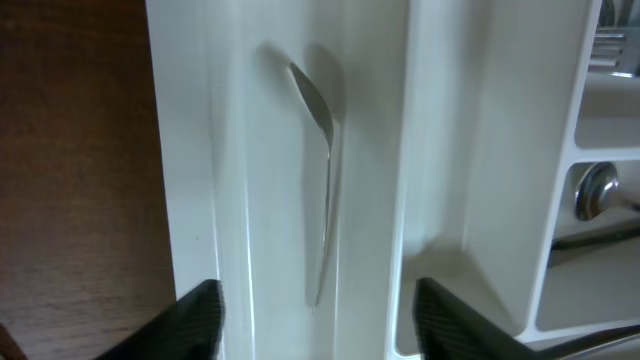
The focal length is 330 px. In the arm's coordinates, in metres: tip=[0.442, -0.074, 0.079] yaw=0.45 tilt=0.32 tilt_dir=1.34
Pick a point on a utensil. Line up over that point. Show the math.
Utensil: at (318, 109)
Where the gripper would land: (288, 211)
Gap right in the picture ~ 0.016 m
Gap up in the picture ~ 0.053 m
Picture right, in the arm's axes = (cos(yaw), sin(yaw)) = (cos(0.45), sin(0.45)) = (0.900, 0.435)
Picture up, in the arm's axes = (-sin(yaw), cos(yaw)) = (-0.435, 0.900)
Move = gap right * picture right + gap up * picture up = 0.016 * (0.900, 0.435) + 0.053 * (-0.435, 0.900) = (-0.009, 0.055) m
Target = tip + move = (0.442, -0.074) + (-0.009, 0.055) = (0.433, -0.019) m
Length of the move = sqrt((-0.009)**2 + 0.055**2) = 0.056 m
Lined up before moving (within 0.02 m)? 0.056 >= 0.02, so no
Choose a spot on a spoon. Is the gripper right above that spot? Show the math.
Spoon: at (601, 195)
Where the gripper would land: (288, 211)
Gap right in the picture ~ 0.198 m
Gap up in the picture ~ 0.002 m
Picture right, in the arm's axes = (cos(yaw), sin(yaw)) = (cos(0.45), sin(0.45)) = (0.900, 0.435)
Picture up, in the arm's axes = (-sin(yaw), cos(yaw)) = (-0.435, 0.900)
Move = gap right * picture right + gap up * picture up = 0.198 * (0.900, 0.435) + 0.002 * (-0.435, 0.900) = (0.177, 0.088) m
Target = tip + move = (0.442, -0.074) + (0.177, 0.088) = (0.619, 0.014) m
Length of the move = sqrt(0.177**2 + 0.088**2) = 0.198 m
Lined up (within 0.02 m)? 0.198 >= 0.02, so no
